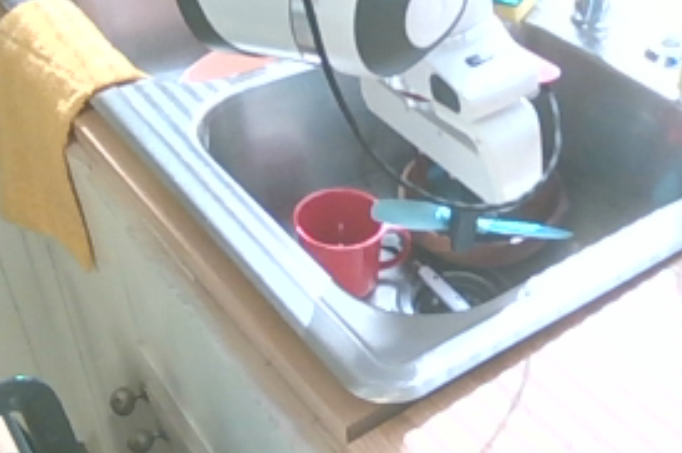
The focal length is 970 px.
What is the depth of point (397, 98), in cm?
78.4
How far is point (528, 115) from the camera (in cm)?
68.7
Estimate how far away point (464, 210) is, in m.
0.80
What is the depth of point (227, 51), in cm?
65.4
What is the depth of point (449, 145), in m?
0.74
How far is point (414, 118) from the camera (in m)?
0.77
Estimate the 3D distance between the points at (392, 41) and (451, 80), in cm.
9.5
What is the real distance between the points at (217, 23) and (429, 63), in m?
0.15
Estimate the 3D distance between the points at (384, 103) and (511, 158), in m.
0.16
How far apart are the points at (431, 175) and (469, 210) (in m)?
0.04
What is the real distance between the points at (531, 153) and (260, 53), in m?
0.20
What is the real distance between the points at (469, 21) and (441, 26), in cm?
6.9
